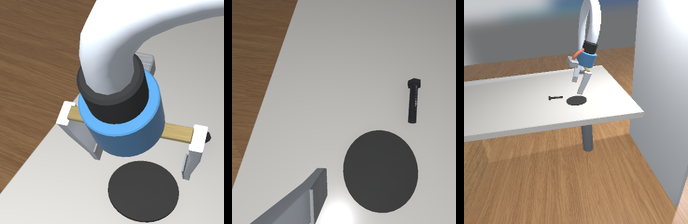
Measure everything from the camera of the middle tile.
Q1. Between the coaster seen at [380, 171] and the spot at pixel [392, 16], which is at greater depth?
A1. That's the spot at pixel [392, 16].

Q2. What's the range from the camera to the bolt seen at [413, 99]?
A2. The camera is 185mm from the bolt seen at [413, 99].

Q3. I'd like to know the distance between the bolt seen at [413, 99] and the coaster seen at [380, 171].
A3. Roughly 114mm.

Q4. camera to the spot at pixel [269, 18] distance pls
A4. Roughly 1229mm from the viewpoint.

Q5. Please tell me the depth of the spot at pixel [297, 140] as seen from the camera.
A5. Depth: 185mm.

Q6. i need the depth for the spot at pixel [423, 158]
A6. About 169mm from the camera.

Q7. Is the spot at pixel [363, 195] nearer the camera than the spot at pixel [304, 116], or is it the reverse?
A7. The closer one is the spot at pixel [363, 195].

